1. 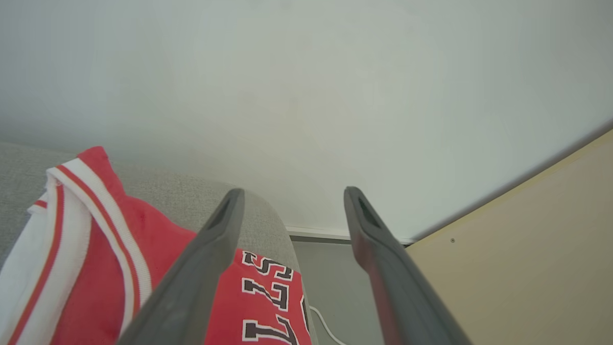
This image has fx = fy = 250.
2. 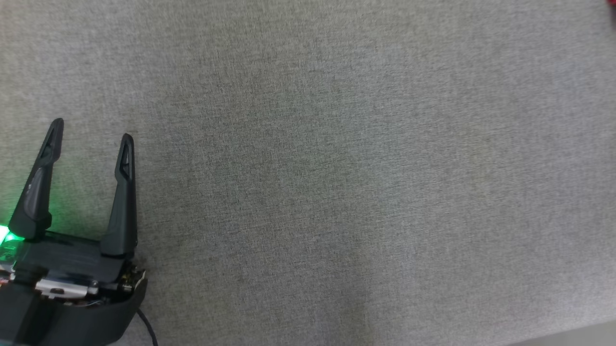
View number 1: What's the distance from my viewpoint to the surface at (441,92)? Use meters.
The scene depth at the surface at (441,92) is 0.419 m.
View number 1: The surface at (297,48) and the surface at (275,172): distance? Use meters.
The real-world distance between the surface at (297,48) and the surface at (275,172) is approximately 0.200 m.
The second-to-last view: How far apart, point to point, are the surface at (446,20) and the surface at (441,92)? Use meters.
Straight-line distance, the surface at (446,20) to the surface at (441,92): 0.116 m.
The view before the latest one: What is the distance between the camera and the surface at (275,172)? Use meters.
The camera sees the surface at (275,172) at a depth of 0.428 m.
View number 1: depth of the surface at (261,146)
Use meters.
Looking through the camera, the surface at (261,146) is about 0.381 m away.
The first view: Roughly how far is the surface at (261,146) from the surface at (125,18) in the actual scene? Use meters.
The Euclidean distance from the surface at (261,146) to the surface at (125,18) measures 0.207 m.
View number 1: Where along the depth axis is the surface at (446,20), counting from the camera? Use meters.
The surface at (446,20) sits 0.331 m from the camera.
